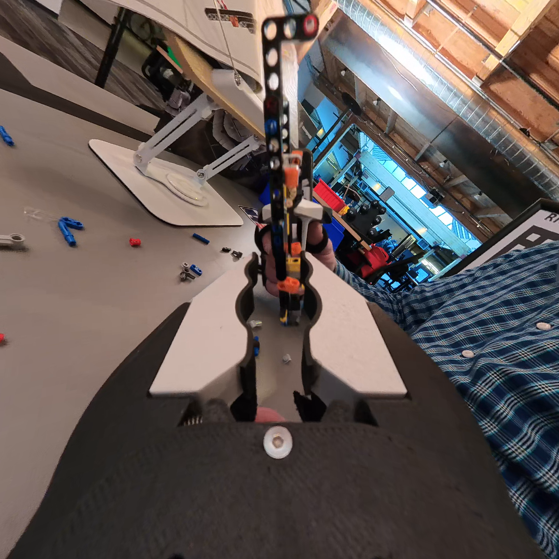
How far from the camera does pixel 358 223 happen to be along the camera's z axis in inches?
78.85

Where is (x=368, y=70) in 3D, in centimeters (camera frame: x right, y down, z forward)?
(141.7, -331.7, 372.4)

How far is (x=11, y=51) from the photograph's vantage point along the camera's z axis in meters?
0.34

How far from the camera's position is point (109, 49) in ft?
5.27

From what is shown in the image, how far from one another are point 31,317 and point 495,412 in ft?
1.16

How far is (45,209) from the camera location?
197mm

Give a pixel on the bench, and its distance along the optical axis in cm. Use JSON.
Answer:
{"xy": [90, 302], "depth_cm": 17.0}

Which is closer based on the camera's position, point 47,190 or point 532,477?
point 532,477

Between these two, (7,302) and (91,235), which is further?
(91,235)

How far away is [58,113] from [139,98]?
3.60m

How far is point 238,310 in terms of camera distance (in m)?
0.09

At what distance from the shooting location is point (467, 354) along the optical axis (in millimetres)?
261

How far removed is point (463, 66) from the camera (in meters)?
3.18

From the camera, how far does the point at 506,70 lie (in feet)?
9.40

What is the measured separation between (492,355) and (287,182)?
27.1 centimetres

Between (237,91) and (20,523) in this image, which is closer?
(20,523)

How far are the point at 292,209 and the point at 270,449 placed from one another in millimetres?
168

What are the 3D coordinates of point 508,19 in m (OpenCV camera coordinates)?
(2.599, -2.953, 2.662)
